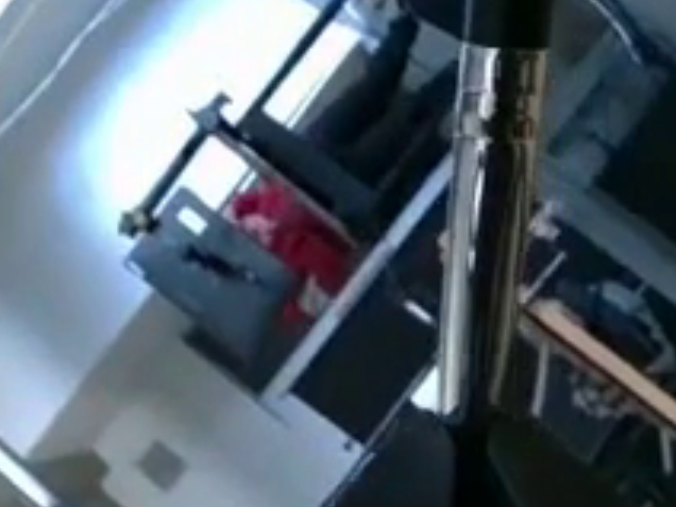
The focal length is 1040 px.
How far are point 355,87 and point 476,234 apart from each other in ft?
11.50

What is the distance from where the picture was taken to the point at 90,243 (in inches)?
177.22

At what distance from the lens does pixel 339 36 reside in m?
3.75

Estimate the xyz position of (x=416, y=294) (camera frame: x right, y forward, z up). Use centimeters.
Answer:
(26.8, 350.6, -14.2)

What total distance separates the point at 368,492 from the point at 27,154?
4.71m

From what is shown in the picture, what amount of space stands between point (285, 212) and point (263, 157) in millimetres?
203

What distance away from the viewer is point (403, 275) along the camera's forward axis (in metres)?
3.52

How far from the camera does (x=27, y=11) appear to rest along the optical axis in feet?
15.18

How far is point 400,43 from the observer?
11.762 ft

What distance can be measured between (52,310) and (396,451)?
4.57 m

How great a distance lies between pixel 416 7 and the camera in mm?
3553

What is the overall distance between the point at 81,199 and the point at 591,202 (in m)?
2.44

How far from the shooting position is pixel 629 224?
289.1cm

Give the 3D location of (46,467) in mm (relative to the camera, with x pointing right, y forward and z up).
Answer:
(-1251, 4453, -921)

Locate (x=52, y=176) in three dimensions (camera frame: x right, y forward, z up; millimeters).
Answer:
(-1241, 4546, 332)

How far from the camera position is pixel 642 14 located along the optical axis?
2.95 meters

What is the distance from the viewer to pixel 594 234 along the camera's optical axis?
291.7 centimetres
